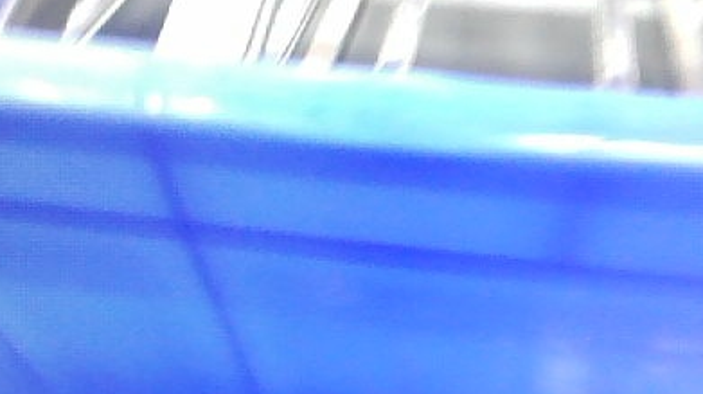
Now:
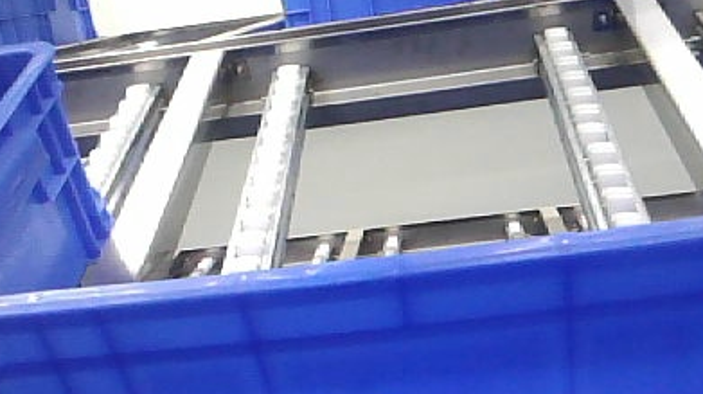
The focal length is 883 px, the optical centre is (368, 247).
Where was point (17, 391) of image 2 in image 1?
out of view
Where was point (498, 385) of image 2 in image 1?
[693, 377]
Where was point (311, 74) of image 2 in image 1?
out of view
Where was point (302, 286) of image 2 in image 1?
[303, 144]
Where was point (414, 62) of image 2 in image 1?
out of view
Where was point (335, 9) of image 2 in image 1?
out of view
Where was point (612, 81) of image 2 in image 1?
out of view
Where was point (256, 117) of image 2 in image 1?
out of view
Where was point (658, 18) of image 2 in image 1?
out of view
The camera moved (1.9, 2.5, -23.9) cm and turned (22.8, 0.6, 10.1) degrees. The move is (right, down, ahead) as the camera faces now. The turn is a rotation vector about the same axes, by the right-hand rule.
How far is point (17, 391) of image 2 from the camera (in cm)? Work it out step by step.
Match in image 1: out of view, so can't triangulate
Depth ≈ 41.5 cm
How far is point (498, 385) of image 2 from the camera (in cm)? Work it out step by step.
Match in image 1: (693, 377)
Lens distortion: small
With the camera's turn undone = (693, 377) rotated by (-22.8, -0.6, -10.1) degrees = (781, 705)
Parallax in y = 705 − 385 = 320 px
Pixels from centre = 705 − 247 = 458 px
Depth = (focal length × move down − pixels from centre × move ahead) ÷ parallax = (883 × 2.5 − 458 × (-23.9)) ÷ 320 = (2207.5 − (-10946.2)) ÷ 320 = 13153.7 ÷ 320 = 41.1 cm
